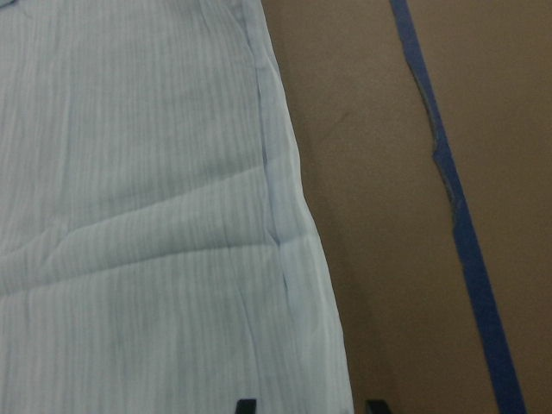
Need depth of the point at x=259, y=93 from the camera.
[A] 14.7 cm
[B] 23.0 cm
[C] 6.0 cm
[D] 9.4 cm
B
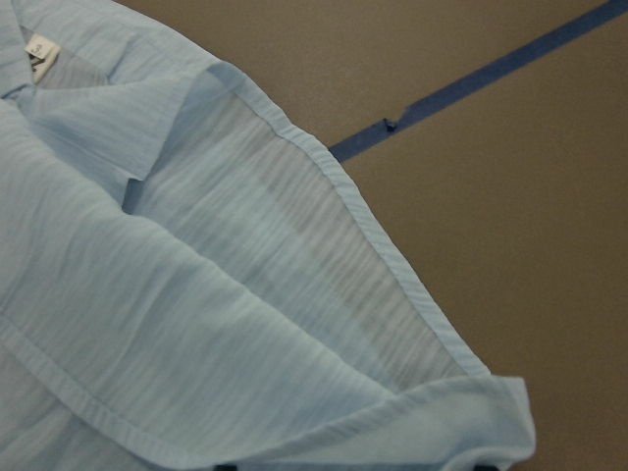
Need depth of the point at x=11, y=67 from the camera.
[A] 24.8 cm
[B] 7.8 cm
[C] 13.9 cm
A
